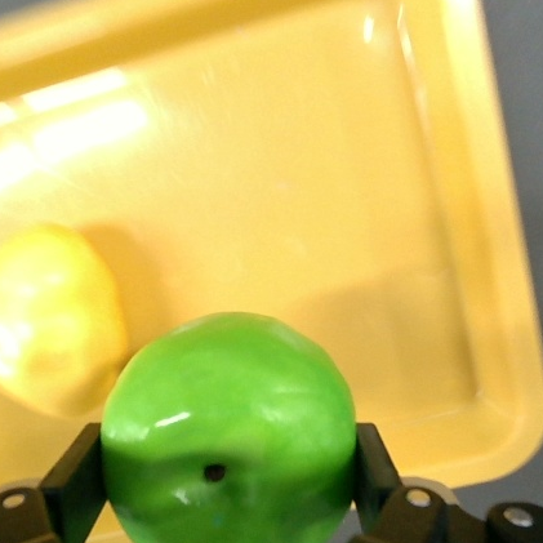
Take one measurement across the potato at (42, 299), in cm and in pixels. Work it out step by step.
Real size ≈ 8.4 cm
Endpoints: (27, 230), (69, 417)
Size in the image = √((69 - 27)² + (417 - 230)²) = 192 px
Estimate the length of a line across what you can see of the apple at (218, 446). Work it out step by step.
Real size ≈ 6.9 cm
Endpoints: (101, 446), (356, 446)
Size in the image = 356 - 101 = 255 px
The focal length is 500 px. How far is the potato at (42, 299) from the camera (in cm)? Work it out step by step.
Depth = focal length × real size / size in the image = 500 × 8.4 / 192 = 21.9 cm
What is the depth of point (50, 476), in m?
0.123
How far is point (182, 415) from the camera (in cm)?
12.3
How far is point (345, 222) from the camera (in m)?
0.250
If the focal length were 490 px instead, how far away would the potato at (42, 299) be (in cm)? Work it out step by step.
Depth = focal length × real size / size in the image = 490 × 8.4 / 192 = 21.4 cm
